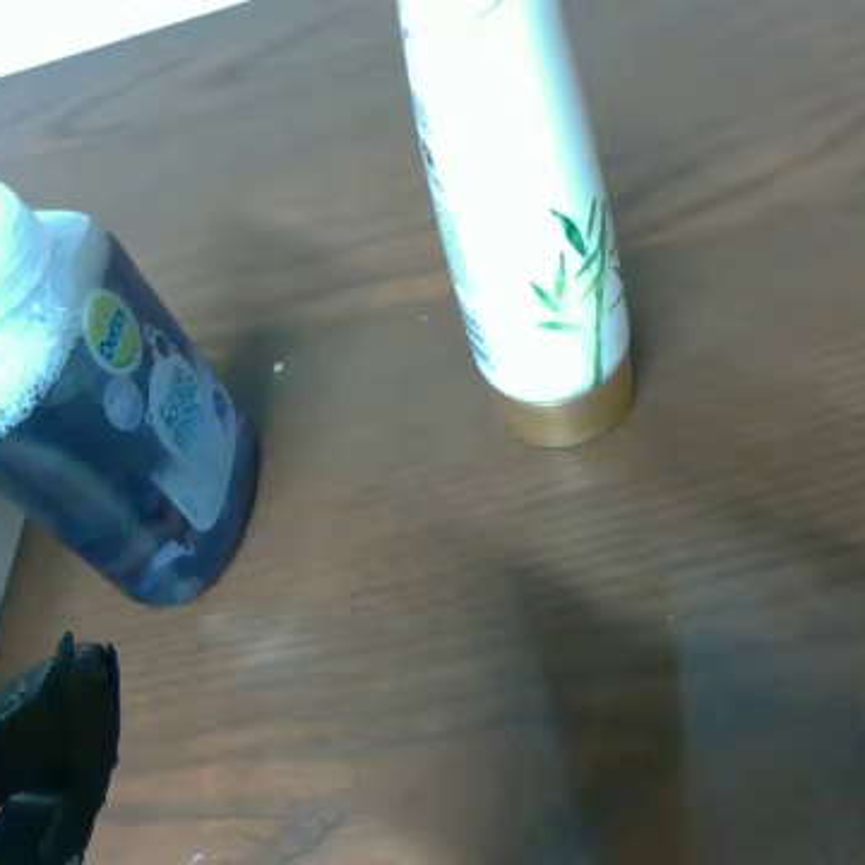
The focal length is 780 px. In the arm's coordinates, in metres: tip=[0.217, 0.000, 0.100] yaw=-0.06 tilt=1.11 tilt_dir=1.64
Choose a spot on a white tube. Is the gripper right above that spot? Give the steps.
White tube: pixel (517, 217)
Going straight down, the gripper lands: below the picture
Gap right in the picture ≈ 0.000 m
Gap up in the picture ≈ 0.121 m
Picture right, in the arm's axes = (cos(yaw), sin(yaw)) = (cos(-0.06), sin(-0.06)) = (0.998, -0.060)
Picture up, in the arm's axes = (-sin(yaw), cos(yaw)) = (0.060, 0.998)
Move = gap right × picture right + gap up × picture up = 0.000 × (0.998, -0.060) + 0.121 × (0.060, 0.998) = (0.007, 0.121) m
Goal = tip + move = (0.217, 0.000) + (0.007, 0.121) = (0.224, 0.121) m
Distance to move = √(0.007² + 0.121²) = 0.121 m
Lined up (within 0.02 m)? 0.121 ≥ 0.02, so no
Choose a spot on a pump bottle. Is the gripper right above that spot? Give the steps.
Pump bottle: pixel (73, 409)
Going straight down, the gripper lands: below the picture
Gap right in the picture ≈ -0.116 m
Gap up in the picture ≈ 0.090 m
Picture right, in the arm's axes = (cos(yaw), sin(yaw)) = (cos(-0.06), sin(-0.06)) = (0.998, -0.060)
Picture up, in the arm's axes = (-sin(yaw), cos(yaw)) = (0.060, 0.998)
Move = gap right × picture right + gap up × picture up = -0.116 × (0.998, -0.060) + 0.090 × (0.060, 0.998) = (-0.110, 0.097) m
Goal = tip + move = (0.217, 0.000) + (-0.110, 0.097) = (0.107, 0.097) m
Distance to move = √((-0.110)² + 0.097²) = 0.147 m
Lined up (within 0.02 m)? 0.147 ≥ 0.02, so no
